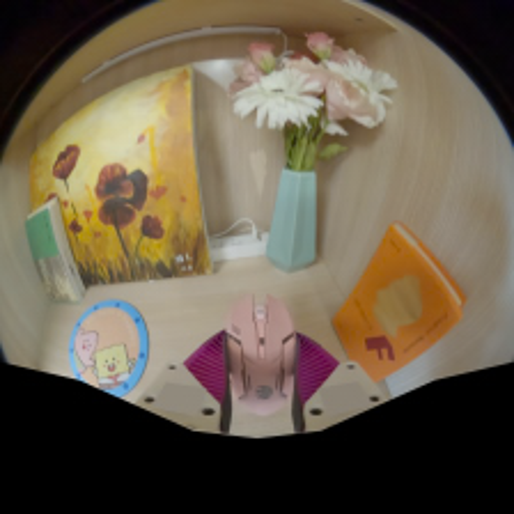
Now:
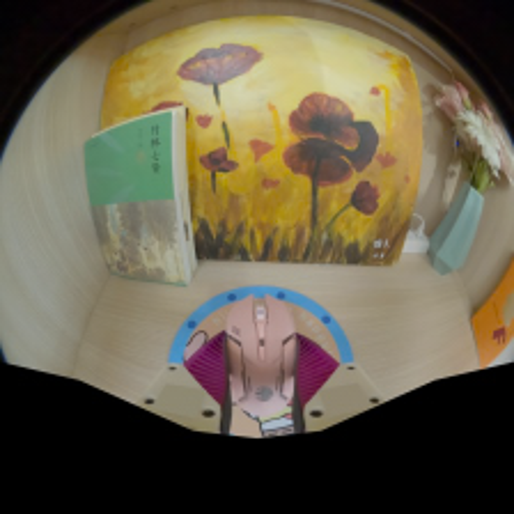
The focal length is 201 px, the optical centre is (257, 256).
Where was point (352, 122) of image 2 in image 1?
[126, 176]
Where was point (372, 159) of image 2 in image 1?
[147, 196]
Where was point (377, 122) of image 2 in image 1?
[144, 166]
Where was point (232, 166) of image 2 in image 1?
[80, 228]
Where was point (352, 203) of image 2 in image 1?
[144, 234]
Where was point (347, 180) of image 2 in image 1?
[134, 219]
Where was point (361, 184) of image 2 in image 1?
[145, 219]
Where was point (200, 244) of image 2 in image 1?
[83, 276]
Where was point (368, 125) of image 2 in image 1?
[137, 172]
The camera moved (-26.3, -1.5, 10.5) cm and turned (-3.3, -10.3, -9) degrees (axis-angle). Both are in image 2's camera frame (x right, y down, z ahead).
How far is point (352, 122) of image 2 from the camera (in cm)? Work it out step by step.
Same point in image 1: (126, 176)
Lens distortion: too large to triangulate
Estimated depth ≈ 18.4 cm
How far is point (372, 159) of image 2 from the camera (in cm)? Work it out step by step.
Same point in image 1: (147, 196)
Lens distortion: too large to triangulate
Estimated depth ≈ 20.6 cm
